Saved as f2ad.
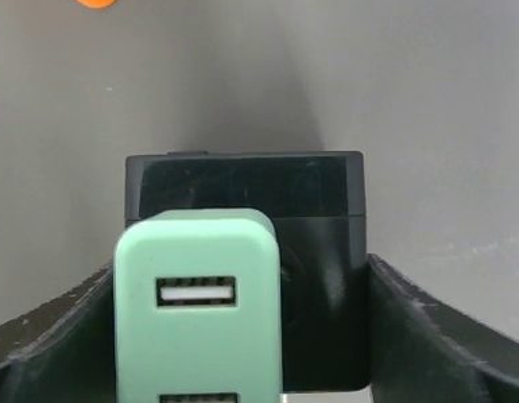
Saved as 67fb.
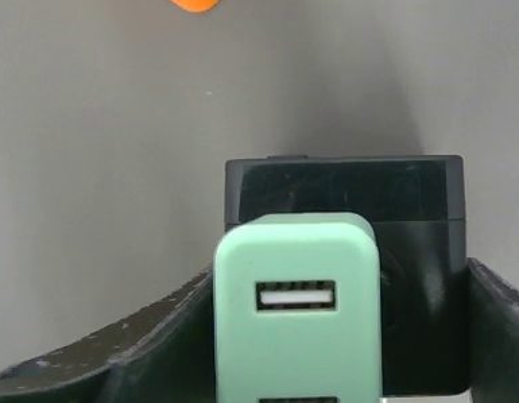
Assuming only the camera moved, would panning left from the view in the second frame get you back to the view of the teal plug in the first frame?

No

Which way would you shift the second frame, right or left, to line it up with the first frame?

Left

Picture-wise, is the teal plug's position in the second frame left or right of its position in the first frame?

Right

